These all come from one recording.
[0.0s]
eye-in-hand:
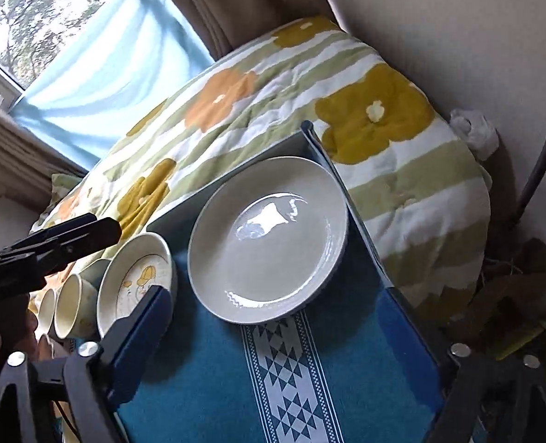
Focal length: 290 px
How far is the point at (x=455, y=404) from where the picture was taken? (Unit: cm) Approx. 5.0cm
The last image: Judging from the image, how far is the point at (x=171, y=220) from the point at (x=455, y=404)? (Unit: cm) Approx. 37.1cm
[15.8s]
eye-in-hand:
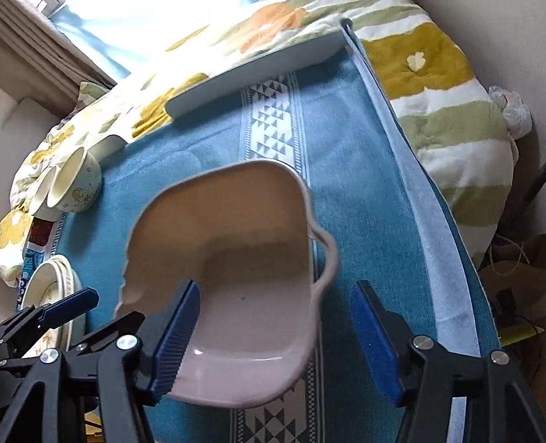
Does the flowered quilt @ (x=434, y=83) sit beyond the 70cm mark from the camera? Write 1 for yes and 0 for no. 0
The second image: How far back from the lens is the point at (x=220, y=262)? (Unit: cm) Approx. 22.3cm
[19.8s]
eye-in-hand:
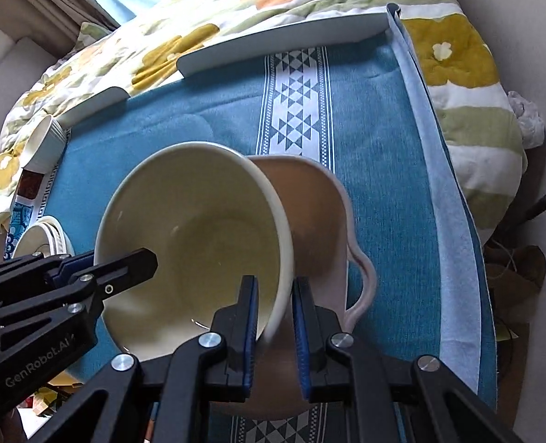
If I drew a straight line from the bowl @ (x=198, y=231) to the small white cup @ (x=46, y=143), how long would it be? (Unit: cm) Approx. 40.5cm
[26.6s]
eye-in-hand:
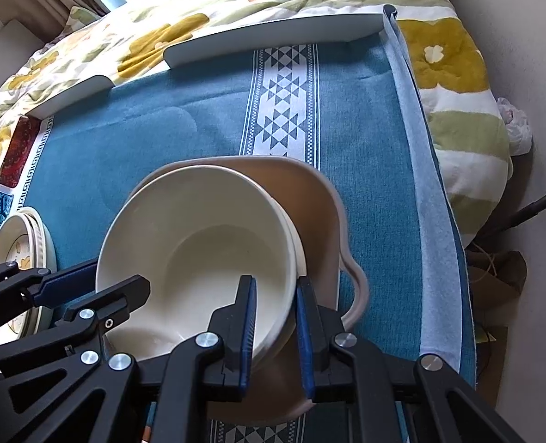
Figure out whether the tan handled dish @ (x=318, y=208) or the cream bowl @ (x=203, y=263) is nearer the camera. The tan handled dish
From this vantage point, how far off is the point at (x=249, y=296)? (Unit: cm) Approx. 10.2cm
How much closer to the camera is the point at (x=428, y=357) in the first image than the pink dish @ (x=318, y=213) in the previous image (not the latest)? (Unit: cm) 7.7cm
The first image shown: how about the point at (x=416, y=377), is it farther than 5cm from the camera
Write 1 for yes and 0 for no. 1
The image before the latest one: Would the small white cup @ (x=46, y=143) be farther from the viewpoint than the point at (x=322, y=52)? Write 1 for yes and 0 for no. 1
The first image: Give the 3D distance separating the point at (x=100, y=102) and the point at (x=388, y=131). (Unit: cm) Approx. 144.4cm
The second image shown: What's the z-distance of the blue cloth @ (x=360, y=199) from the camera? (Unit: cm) Approx. 20.5cm
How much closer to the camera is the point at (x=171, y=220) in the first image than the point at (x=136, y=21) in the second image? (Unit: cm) 75.0cm
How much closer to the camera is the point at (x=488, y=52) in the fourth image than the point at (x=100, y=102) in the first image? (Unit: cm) 73.8cm
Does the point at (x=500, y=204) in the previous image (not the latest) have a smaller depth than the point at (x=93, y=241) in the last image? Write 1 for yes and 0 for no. 0
